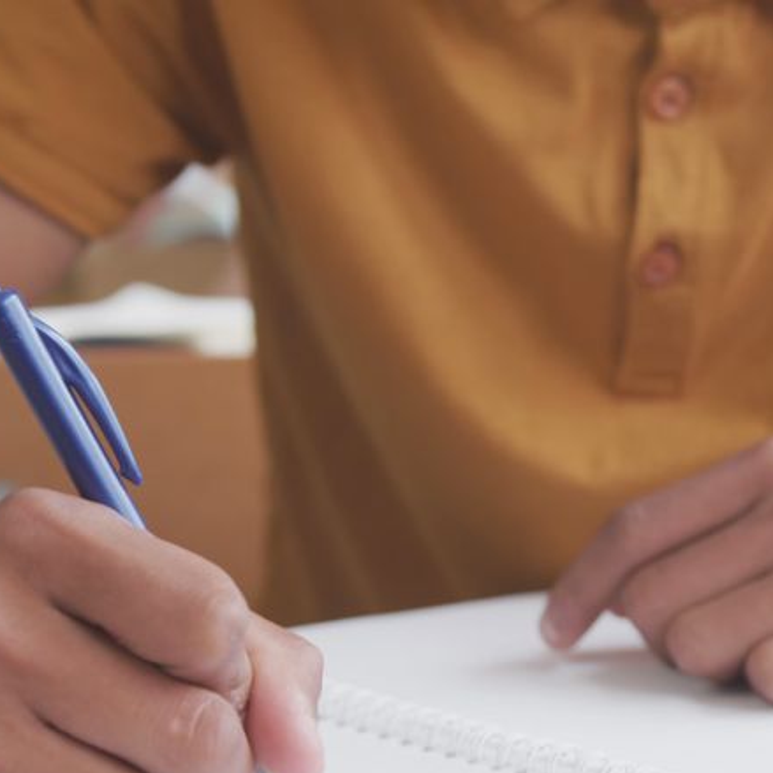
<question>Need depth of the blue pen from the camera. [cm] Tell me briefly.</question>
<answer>Somewhere near 56.2 cm.</answer>
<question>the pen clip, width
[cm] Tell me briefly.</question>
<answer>Just about 0.5 cm.</answer>
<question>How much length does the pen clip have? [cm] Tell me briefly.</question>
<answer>Around 4.3 cm, longest side.</answer>
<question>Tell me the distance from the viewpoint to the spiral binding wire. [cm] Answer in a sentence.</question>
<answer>The spiral binding wire sits about 62.4 cm away.</answer>
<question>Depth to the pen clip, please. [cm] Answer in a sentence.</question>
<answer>It's 58.0 cm away.</answer>
